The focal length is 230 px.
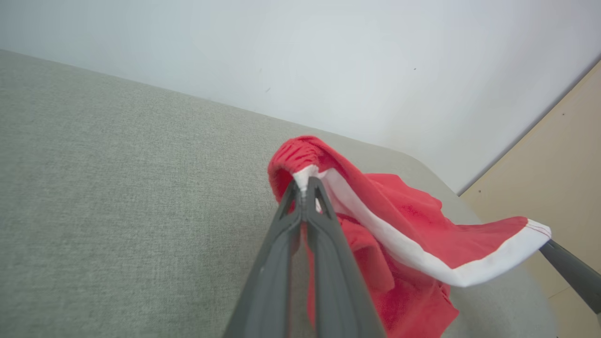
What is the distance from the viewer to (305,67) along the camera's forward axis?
0.545 m

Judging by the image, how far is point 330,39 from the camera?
521 mm

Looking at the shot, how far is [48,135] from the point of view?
17.6 cm

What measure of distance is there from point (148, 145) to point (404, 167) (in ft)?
1.816

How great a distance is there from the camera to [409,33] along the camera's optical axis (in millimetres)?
573

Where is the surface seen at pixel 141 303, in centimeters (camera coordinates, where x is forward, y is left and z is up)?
(13.0, 9.5, -7.4)

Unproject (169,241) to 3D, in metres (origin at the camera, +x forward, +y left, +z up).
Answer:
(0.161, 0.094, -0.046)

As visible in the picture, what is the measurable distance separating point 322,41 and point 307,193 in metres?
0.537

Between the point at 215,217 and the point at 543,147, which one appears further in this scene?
the point at 543,147

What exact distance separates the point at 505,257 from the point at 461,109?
0.820 m

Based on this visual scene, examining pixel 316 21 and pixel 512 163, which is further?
pixel 512 163

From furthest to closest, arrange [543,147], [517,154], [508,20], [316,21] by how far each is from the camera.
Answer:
[517,154] > [543,147] > [508,20] > [316,21]

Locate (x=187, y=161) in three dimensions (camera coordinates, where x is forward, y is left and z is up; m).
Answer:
(0.225, 0.113, 0.016)

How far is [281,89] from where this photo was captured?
562 mm

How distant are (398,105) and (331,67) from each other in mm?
285

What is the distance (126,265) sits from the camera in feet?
0.454

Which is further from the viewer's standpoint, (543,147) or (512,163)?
(512,163)

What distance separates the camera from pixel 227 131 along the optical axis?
12.01 inches

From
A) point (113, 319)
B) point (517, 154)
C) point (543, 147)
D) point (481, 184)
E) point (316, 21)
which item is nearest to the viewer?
point (113, 319)

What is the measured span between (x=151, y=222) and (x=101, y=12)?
17.32 inches

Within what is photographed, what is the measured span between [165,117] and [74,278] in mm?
196

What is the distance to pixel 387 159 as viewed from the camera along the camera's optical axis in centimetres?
57.4

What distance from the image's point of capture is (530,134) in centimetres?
103.1
